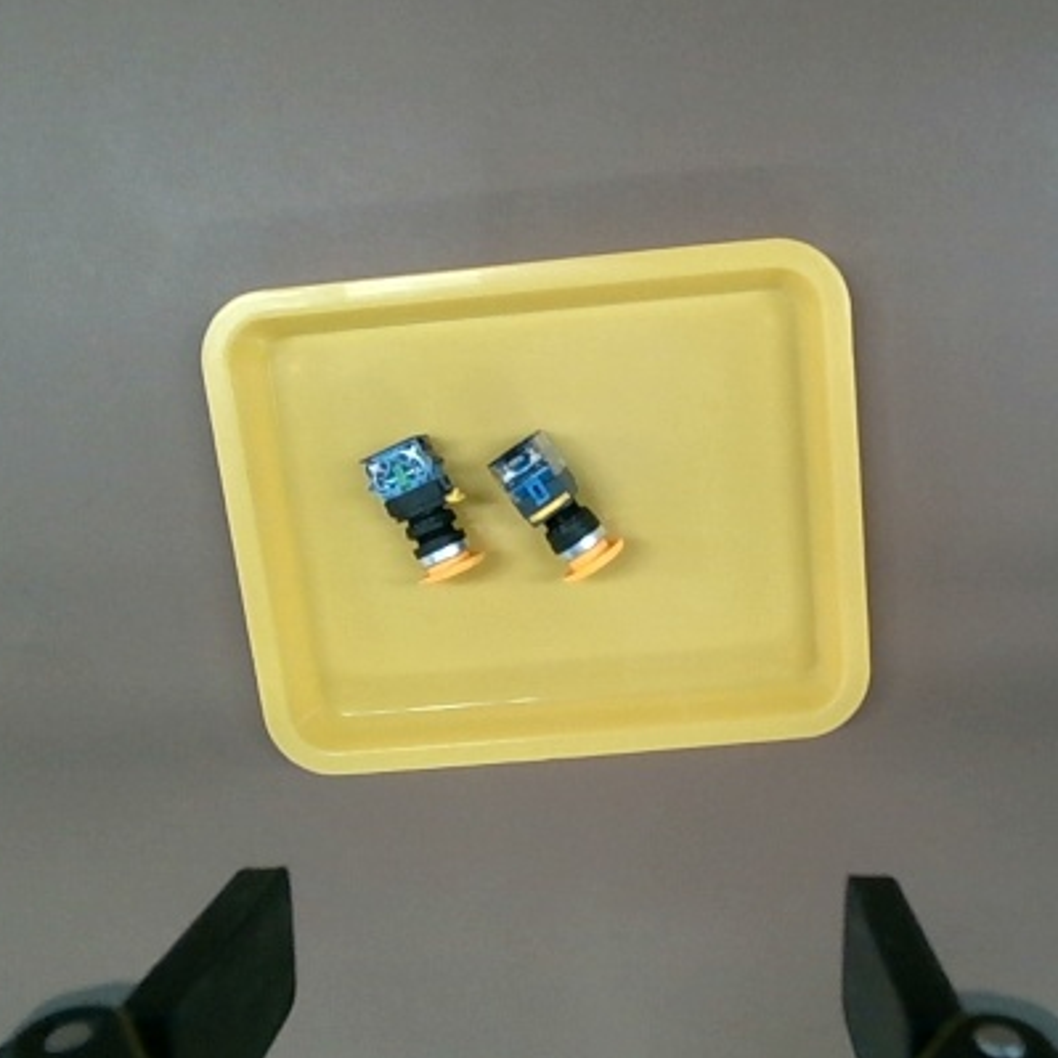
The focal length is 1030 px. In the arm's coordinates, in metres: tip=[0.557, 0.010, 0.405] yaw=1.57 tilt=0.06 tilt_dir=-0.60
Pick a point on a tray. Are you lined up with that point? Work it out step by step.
Tray: at (682, 372)
Going straight down, the gripper lands at: (644, 519)
Offset right in the image ≈ 0.022 m
Offset up in the image ≈ 0.080 m
Image right, in the arm's axes = (cos(yaw), sin(yaw)) = (cos(1.57), sin(1.57)) = (0.001, 1.000)
Image up, in the arm's axes = (-sin(yaw), cos(yaw)) = (-1.000, 0.001)
Move = offset right × image right + offset up × image up = 0.022 × (0.001, 1.000) + 0.080 × (-1.000, 0.001) = (-0.080, 0.022) m
New position = tip + move = (0.557, 0.010) + (-0.080, 0.022) = (0.477, 0.032) m
Distance to move = √((-0.080)² + 0.022²) = 0.083 m
Lined up (within 0.02 m)? 0.083 ≥ 0.02, so no
